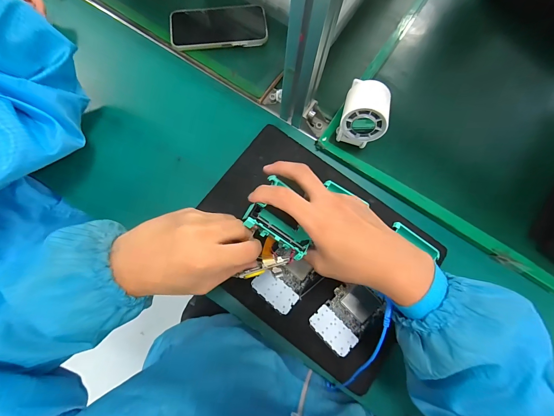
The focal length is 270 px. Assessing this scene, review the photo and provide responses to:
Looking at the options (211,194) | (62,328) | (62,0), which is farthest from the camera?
(62,0)

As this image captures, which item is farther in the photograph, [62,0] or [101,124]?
[62,0]

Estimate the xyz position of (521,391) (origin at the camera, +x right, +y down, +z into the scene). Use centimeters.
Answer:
(19.6, 14.7, 21.6)

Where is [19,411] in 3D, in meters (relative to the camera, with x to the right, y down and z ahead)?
(-0.201, 0.158, 0.210)

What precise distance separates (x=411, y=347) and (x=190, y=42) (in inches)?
21.35

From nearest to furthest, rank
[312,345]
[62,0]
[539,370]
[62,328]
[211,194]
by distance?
1. [62,328]
2. [539,370]
3. [312,345]
4. [211,194]
5. [62,0]

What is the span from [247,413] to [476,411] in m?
0.199

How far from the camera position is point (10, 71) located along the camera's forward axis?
1.016ft

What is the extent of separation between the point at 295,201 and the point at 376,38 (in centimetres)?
41.5

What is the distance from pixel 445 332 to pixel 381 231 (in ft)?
0.298

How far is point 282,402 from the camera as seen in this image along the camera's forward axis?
0.972 ft

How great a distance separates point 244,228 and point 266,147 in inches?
8.74

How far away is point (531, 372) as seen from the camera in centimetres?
21.9

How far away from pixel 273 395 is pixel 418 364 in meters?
0.159

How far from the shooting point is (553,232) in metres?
0.403

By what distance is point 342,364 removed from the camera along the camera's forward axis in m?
0.367

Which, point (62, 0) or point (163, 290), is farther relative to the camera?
point (62, 0)

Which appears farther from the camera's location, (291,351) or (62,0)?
(62,0)

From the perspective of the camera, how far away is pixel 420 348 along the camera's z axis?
23.3 cm

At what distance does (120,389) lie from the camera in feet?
0.808

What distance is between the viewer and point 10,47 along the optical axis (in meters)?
0.300

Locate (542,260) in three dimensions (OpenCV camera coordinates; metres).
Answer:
(0.415, 0.082, 0.421)

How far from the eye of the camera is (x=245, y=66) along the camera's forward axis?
1.547ft
